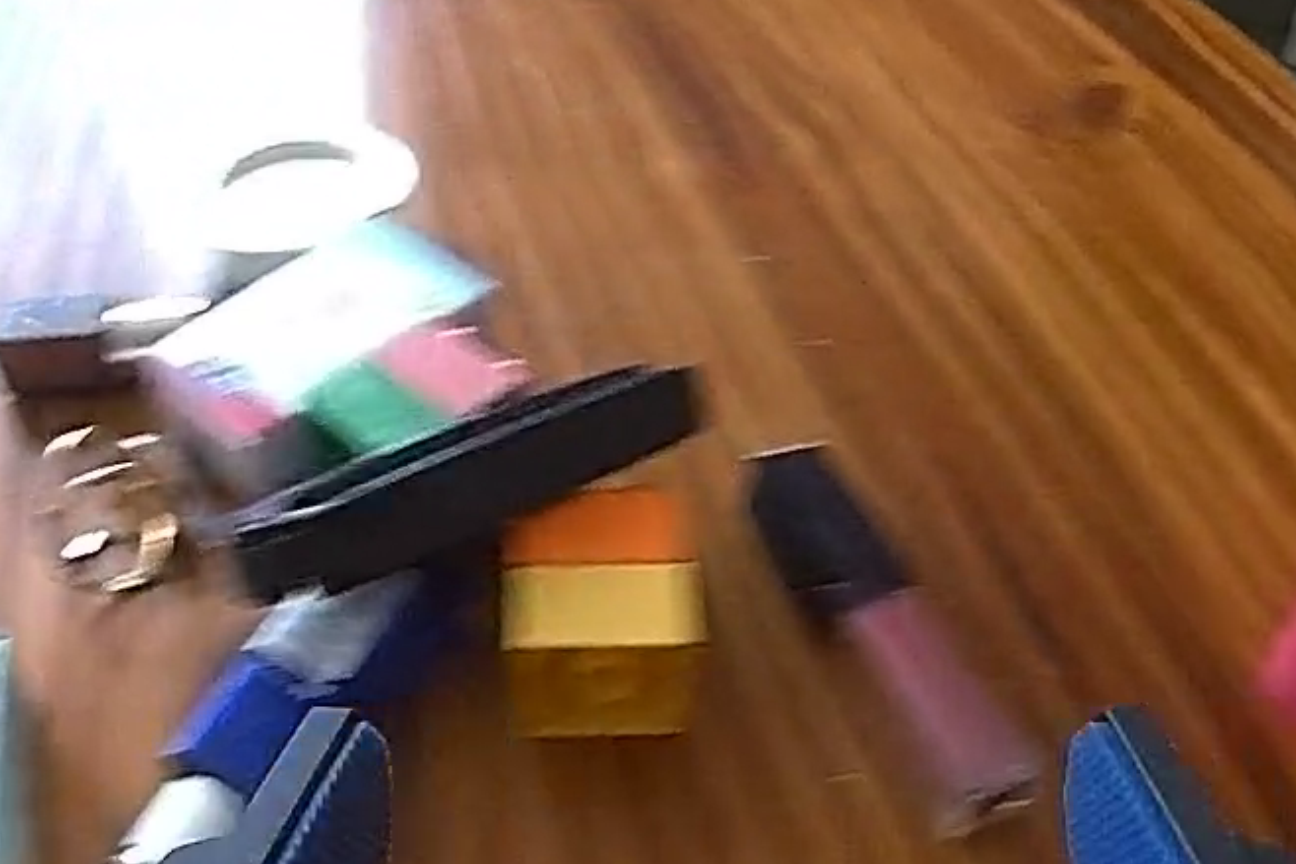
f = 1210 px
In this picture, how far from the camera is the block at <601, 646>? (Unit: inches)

8.5 inches

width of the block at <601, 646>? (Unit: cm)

3.6 centimetres

